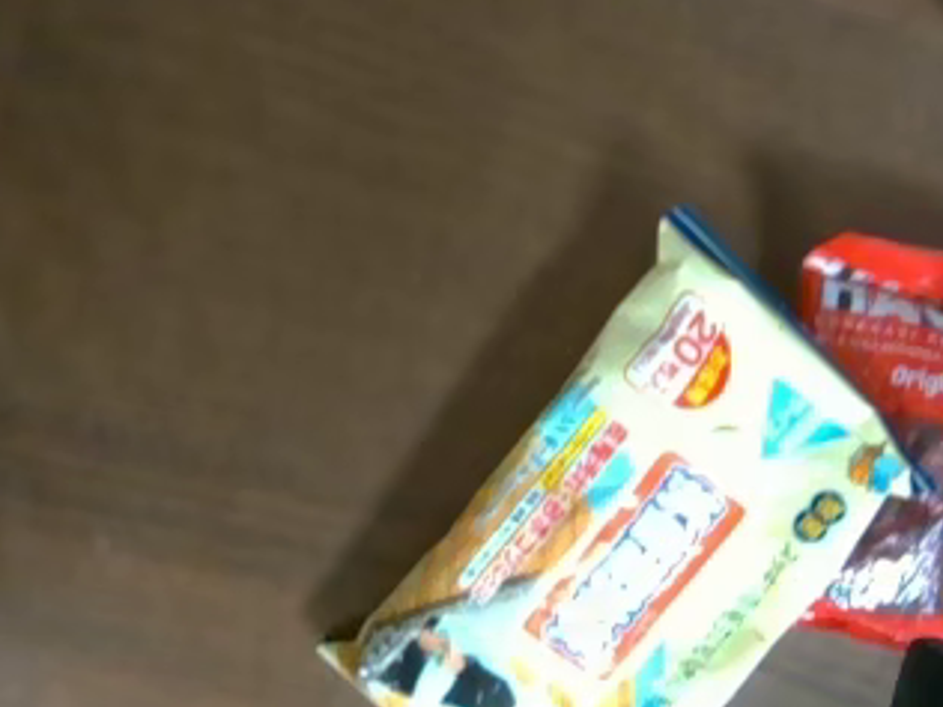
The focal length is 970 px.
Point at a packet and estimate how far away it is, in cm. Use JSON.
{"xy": [556, 651], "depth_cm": 34.8}
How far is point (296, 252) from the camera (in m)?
0.37
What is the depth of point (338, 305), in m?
0.38
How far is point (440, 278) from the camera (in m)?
0.38
